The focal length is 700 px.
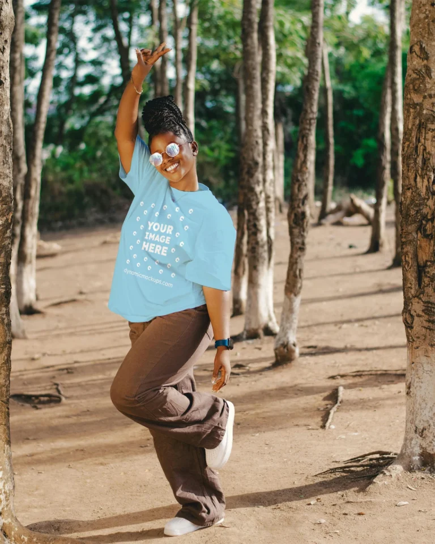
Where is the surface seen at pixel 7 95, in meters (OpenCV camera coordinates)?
(-0.94, -0.79, 3.12)

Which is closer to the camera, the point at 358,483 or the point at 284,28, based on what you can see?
the point at 358,483

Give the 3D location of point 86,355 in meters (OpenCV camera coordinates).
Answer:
(-1.59, 1.01, 8.47)

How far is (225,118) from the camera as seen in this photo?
27.5 meters

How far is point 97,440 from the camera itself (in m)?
5.40

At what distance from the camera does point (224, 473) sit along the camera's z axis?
4438 millimetres

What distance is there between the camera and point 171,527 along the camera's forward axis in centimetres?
339

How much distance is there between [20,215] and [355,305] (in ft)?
16.3

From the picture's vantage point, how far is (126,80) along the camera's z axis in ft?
70.1

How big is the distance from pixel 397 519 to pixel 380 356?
12.9 feet

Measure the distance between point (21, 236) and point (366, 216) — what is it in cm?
1090

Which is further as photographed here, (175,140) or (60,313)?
(60,313)

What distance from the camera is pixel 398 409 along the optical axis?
215 inches

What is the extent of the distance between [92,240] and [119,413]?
44.1 feet

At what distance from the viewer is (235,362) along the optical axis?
7531 millimetres

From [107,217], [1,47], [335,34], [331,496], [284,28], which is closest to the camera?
[1,47]

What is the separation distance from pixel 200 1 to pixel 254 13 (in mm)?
6324

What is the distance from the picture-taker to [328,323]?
9.23 metres

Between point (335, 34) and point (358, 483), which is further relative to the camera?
point (335, 34)

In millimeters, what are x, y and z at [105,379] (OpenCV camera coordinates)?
(-1170, 1123, 7242)

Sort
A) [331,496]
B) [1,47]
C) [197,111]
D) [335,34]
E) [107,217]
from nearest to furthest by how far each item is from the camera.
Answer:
1. [1,47]
2. [331,496]
3. [335,34]
4. [107,217]
5. [197,111]

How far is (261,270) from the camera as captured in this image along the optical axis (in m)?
8.16

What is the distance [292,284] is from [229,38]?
42.1 feet
